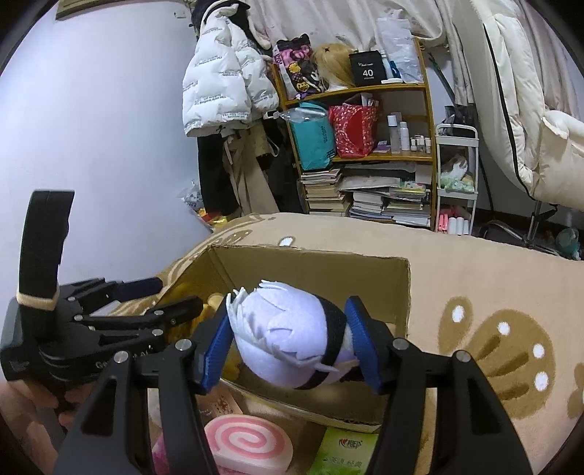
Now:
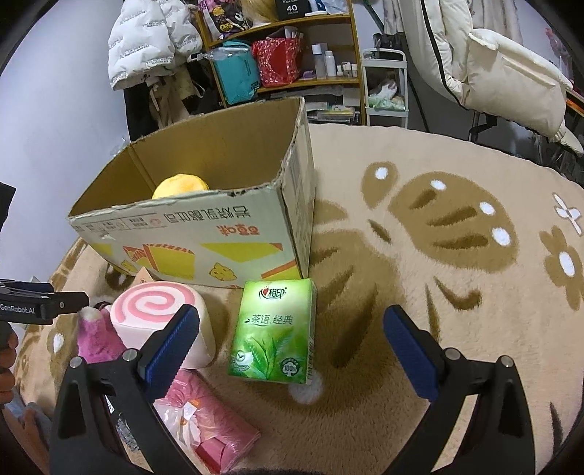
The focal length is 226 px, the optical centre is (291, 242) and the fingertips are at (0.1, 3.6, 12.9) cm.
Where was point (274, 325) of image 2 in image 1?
[346, 467]
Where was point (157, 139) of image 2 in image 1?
[243, 253]
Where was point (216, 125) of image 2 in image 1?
[312, 263]
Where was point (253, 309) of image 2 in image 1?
[332, 452]
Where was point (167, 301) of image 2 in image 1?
[260, 440]
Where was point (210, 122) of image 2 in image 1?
[306, 259]
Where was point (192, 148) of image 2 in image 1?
[285, 272]
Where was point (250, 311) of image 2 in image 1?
[329, 453]
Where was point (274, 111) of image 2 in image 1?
[376, 266]
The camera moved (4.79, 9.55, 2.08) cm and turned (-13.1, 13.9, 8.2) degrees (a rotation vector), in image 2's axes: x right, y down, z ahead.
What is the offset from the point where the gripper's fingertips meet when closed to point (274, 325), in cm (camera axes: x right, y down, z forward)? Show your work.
Same point in image 1: (346, 467)
Lens distortion: too large to triangulate
Depth ≈ 13.9 cm
Right of the camera ≈ -1.1 cm
Down from the camera ≈ 5.4 cm
Offset = (right, down, depth) − fingertips = (-1.1, 5.4, 13.9) − (0.1, 3.6, 12.9) = (-1.2, 1.8, 1.0) cm
Between the fingers? no
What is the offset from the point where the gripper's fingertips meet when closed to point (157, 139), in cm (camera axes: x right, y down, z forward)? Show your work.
Same point in image 1: (243, 253)
Lens distortion: too large to triangulate
Depth ≈ 22.5 cm
Right of the camera ≈ -16.8 cm
Down from the camera ≈ -12.9 cm
Offset = (right, down, depth) − fingertips = (-16.8, -12.9, 22.5) − (0.1, 3.6, 12.9) = (-16.9, -16.5, 9.6) cm
Between the fingers? no
